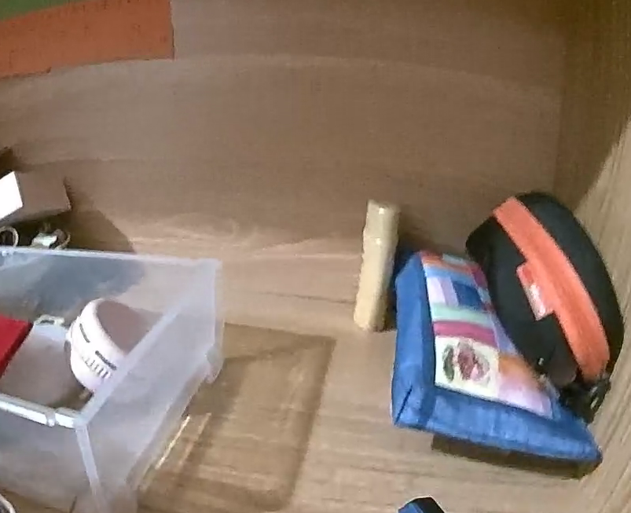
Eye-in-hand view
Q1. Locate a cream bottle with one point.
A1. (375, 263)

Q2. Do you have the bin in sight?
A2. yes

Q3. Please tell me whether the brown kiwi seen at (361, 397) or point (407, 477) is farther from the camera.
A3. brown kiwi not visible

Q4. Pick the farther one: point (462, 10) or point (322, 258).
A4. point (322, 258)

Q5. Find the distance between point (71, 188) and the camera. In millimeters, please.
A5. 389

Q6. Any blue patchwork pouch in view?
A6. yes

